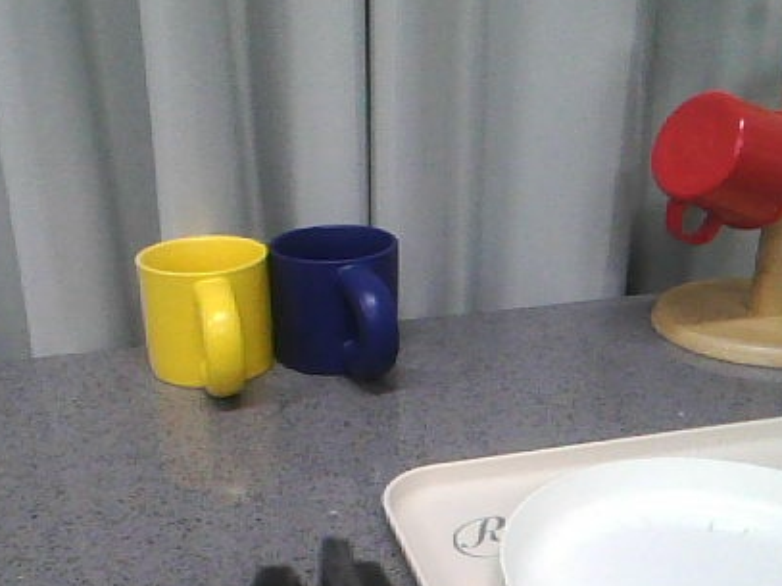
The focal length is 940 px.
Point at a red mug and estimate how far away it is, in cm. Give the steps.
Pixel: (733, 158)
Opposite edges: (718, 91), (753, 227)
Span in the image = sqrt((753 - 718)^2 + (227 - 91)^2) = 140 px
True span ≈ 8.7 cm
Depth = focal length * true span / span in the image = 940 * 8.7 / 140 = 58.4 cm
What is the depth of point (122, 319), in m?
0.71
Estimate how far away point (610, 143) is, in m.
0.69
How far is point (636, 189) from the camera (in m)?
0.72
